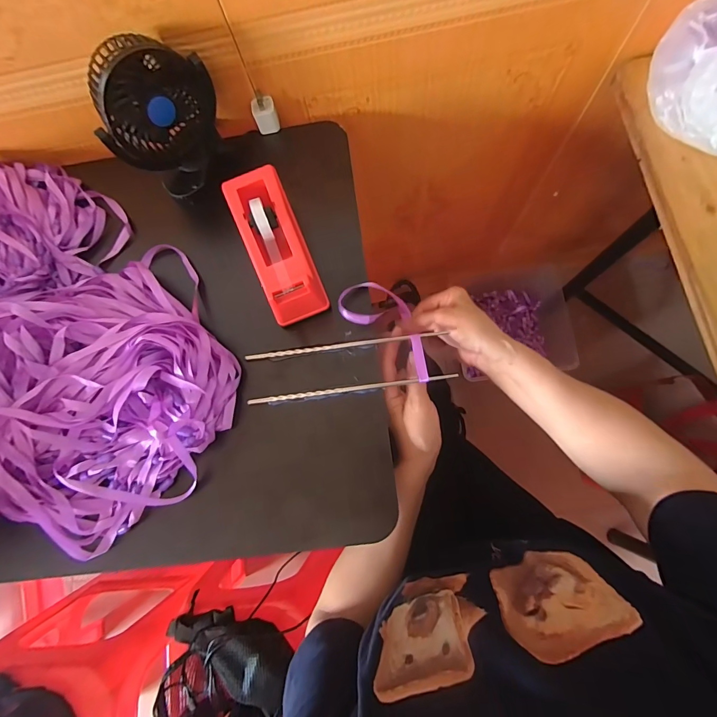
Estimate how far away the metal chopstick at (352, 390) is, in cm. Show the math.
Endpoints: (246, 403), (457, 377)
Actual size ~ 22.5 cm
Apparent size = sqrt((457 - 246)**2 + (403 - 377)**2) = 213 px
Focal length ~ 370 px
Distance from the camera = focal length * actual size / apparent size = 370 * 22.5 / 213 = 39.1 cm
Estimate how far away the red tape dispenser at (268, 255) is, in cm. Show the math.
Endpoints: (246, 172), (307, 318)
Actual size ~ 16.9 cm
Apparent size = sqrt((307 - 246)**2 + (318 - 172)**2) = 158 px
Distance from the camera = focal length * actual size / apparent size = 370 * 16.9 / 158 = 39.6 cm
